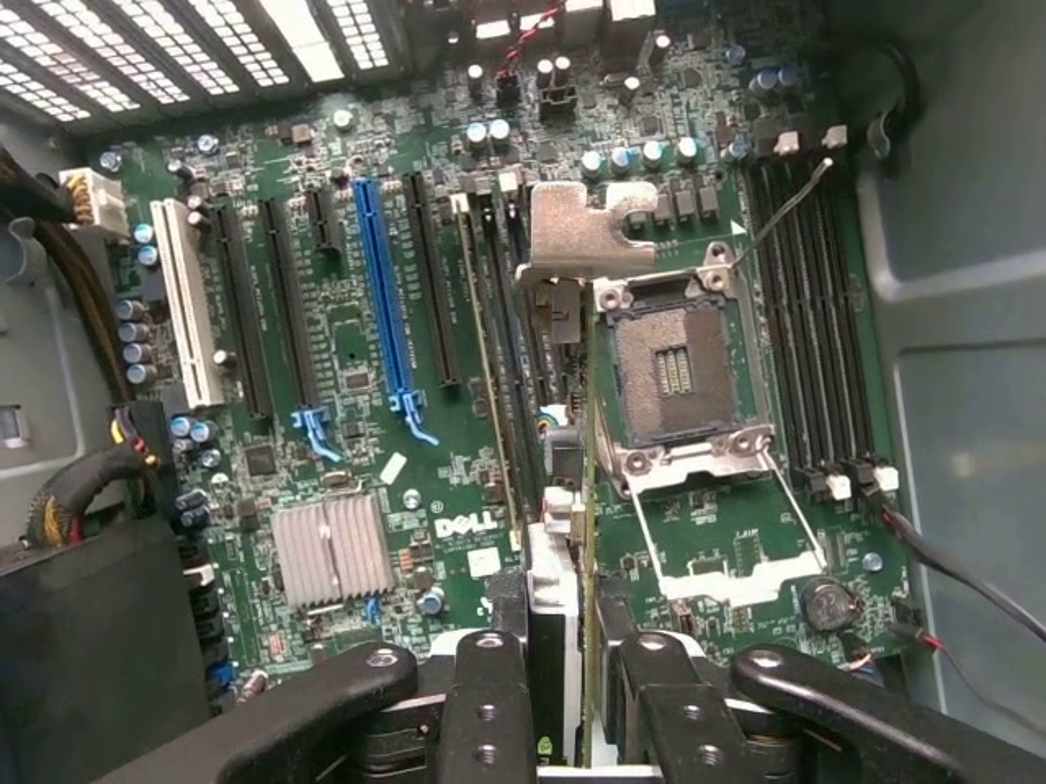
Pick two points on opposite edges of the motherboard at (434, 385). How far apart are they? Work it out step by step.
Actual size: about 30.3 cm
Edges: (172, 426), (871, 318)
Size in pixels = sqrt((871 - 172)^2 + (426 - 318)^2) = 707 px
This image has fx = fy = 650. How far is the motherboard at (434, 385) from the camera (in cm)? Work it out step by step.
Depth = focal length * actual size / size in pixels = 650 * 30.3 / 707 = 27.9 cm
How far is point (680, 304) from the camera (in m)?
0.275
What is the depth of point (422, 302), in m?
0.275
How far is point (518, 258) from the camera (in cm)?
27.3
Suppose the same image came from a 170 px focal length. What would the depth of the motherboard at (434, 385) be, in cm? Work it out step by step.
Depth = focal length * actual size / size in pixels = 170 * 30.3 / 707 = 7.3 cm
